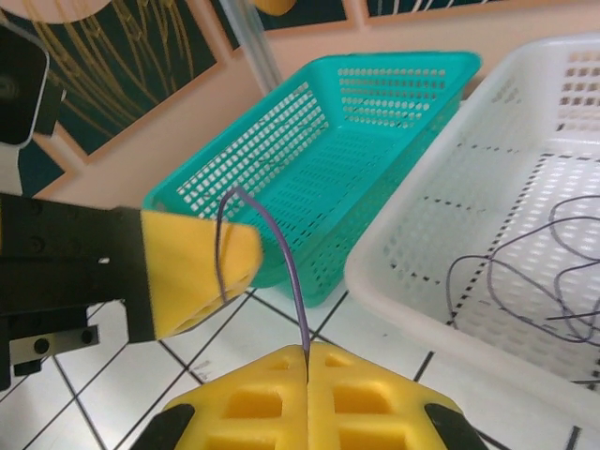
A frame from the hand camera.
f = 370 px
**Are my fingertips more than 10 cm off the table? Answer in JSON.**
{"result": true}

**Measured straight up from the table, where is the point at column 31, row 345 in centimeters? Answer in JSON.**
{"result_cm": 22.1}

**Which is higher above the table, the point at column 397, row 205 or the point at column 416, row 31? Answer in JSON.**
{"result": "point at column 397, row 205"}

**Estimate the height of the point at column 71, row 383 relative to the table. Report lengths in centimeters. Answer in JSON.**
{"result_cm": 0.0}

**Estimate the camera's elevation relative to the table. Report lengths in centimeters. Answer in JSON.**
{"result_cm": 30.7}

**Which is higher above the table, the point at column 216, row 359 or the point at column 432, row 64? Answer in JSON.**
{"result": "point at column 432, row 64"}

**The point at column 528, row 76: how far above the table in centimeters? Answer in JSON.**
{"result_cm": 7.3}

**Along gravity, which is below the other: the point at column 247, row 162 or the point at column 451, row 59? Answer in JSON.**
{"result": "point at column 247, row 162"}

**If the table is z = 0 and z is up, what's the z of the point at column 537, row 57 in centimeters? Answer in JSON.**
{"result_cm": 8.6}

